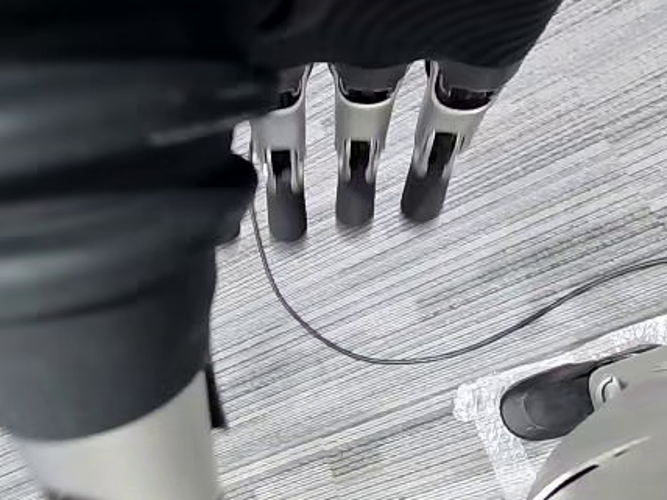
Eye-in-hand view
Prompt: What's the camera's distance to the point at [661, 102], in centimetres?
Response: 52

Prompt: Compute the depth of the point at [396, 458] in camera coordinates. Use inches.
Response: 22

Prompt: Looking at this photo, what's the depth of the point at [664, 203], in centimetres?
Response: 51

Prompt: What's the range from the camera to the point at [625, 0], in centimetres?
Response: 54

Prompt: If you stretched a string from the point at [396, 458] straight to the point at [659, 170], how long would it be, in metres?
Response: 0.44

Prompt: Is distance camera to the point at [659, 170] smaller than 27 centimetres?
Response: No

